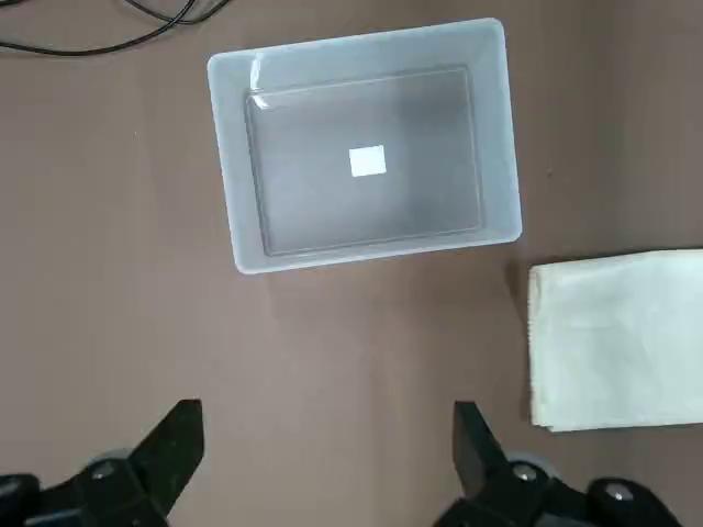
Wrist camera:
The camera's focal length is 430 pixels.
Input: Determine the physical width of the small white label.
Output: Probably around 4.5 cm.
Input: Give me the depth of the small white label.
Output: 56.8 cm, roughly.
